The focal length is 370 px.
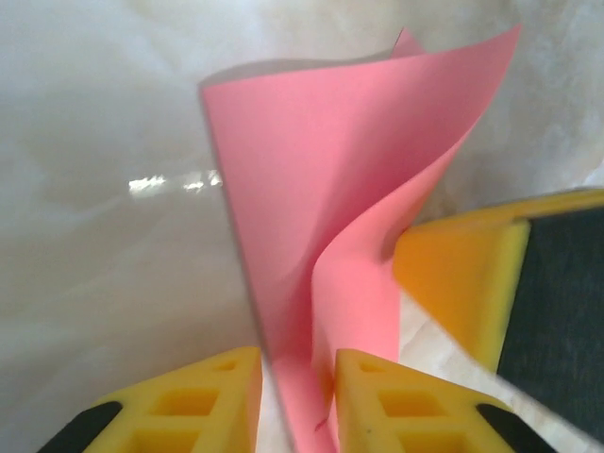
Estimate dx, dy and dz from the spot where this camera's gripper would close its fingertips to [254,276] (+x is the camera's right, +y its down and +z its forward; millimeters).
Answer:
(-11, -23, 1)

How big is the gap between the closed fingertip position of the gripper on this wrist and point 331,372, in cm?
2.0

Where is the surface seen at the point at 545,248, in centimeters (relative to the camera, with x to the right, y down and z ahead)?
(4.5, 0.3, 6.6)

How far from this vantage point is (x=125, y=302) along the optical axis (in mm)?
79

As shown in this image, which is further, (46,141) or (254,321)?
(254,321)

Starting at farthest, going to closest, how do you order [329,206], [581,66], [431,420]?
[581,66] → [329,206] → [431,420]

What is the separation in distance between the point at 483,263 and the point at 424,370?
0.269 feet

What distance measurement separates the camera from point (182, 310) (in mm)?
86

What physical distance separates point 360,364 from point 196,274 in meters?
0.04

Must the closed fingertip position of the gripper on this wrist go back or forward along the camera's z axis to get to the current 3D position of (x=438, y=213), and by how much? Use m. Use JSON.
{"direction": "forward", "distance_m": 0.038}

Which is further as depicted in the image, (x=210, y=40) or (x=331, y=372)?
(x=331, y=372)

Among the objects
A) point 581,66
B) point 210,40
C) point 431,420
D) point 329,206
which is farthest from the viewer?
point 581,66

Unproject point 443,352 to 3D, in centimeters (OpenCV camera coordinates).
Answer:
(5.8, 4.8, 14.6)

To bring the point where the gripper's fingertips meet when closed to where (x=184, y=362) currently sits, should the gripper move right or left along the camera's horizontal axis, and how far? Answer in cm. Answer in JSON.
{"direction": "left", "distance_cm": 2.7}

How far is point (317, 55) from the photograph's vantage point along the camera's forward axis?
9.6cm

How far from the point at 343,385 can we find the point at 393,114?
0.253 ft

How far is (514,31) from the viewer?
0.14m

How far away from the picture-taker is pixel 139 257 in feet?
0.26

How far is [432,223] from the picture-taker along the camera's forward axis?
10.8cm

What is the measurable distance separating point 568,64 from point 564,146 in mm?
37

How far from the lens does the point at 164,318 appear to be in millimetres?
84

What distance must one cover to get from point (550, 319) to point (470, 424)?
2.6 cm

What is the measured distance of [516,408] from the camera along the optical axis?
0.19 metres

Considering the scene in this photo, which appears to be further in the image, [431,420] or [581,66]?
[581,66]

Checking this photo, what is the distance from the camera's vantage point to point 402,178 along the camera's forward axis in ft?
0.38

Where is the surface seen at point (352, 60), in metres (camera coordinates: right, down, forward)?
(0.016, -0.047, 0.102)

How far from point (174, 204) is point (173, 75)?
27mm
